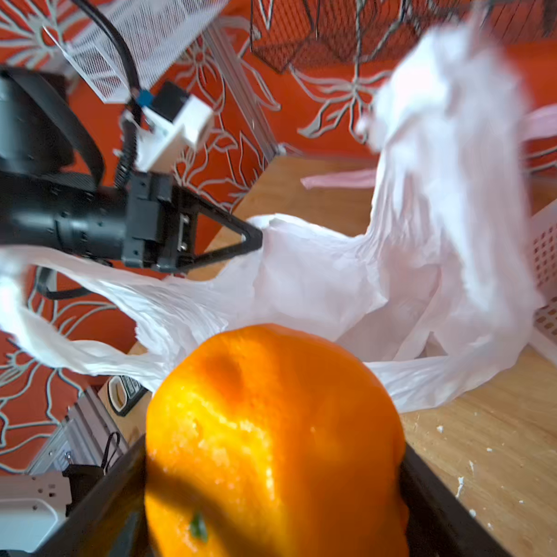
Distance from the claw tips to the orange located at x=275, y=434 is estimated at 3.4cm.
